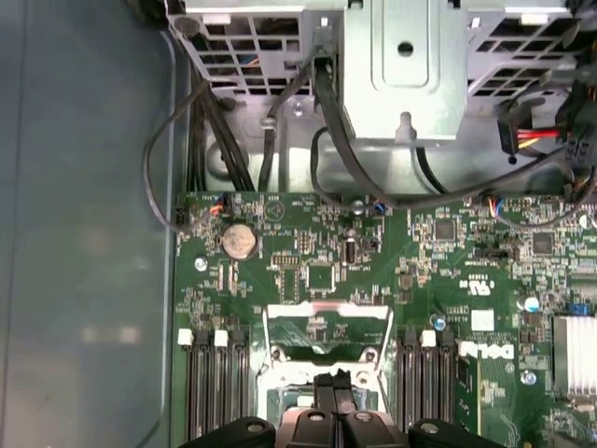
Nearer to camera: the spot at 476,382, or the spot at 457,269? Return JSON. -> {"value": "spot at 476,382"}
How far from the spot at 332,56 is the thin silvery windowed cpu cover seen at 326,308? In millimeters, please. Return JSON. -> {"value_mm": 135}
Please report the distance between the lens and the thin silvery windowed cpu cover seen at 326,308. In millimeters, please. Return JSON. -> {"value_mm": 219}
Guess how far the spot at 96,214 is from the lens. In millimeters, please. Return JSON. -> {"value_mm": 149}
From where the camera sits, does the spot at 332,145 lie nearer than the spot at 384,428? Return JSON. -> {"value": false}
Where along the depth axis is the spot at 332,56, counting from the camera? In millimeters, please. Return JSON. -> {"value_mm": 163}
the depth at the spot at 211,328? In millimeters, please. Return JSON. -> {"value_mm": 221}
